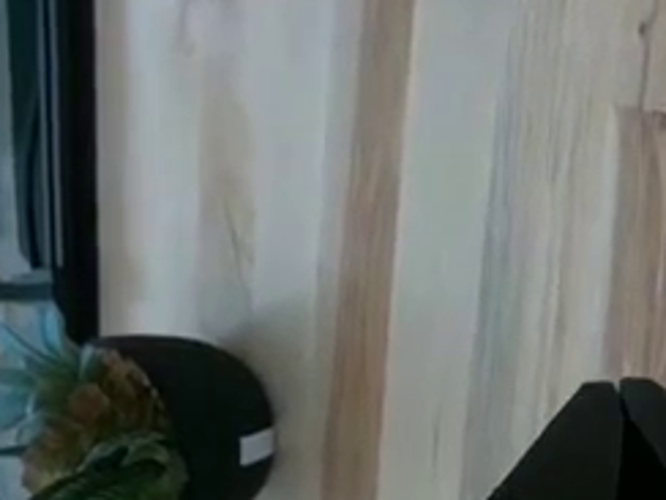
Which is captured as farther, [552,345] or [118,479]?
[118,479]

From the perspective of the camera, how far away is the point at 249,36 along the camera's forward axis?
40.0cm

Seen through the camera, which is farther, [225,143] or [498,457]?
[225,143]

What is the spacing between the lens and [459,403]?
334 mm

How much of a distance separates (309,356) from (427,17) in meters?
0.159

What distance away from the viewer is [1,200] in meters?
2.799

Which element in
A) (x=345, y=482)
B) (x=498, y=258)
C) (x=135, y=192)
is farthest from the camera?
(x=135, y=192)

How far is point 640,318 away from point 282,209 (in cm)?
18.0

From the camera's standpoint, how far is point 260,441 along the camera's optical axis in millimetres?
414

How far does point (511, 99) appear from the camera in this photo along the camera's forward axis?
29.6 cm

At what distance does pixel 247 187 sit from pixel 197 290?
0.070 meters

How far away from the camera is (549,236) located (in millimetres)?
291

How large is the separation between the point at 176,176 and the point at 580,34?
24.3cm

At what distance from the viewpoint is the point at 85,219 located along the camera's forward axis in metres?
0.522

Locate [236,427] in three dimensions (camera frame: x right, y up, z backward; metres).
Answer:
(-0.040, -0.077, -0.401)

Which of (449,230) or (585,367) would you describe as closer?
(585,367)

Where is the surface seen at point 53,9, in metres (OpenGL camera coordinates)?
(-0.137, 0.122, -0.491)

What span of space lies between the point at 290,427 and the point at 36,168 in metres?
0.221

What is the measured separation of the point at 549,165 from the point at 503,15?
0.053 m

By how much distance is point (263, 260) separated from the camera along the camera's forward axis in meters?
0.415

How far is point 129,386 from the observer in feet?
1.241

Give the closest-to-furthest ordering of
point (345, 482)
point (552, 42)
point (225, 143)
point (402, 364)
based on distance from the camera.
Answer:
point (552, 42), point (402, 364), point (345, 482), point (225, 143)

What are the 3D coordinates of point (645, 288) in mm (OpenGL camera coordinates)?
(98, -12, -265)
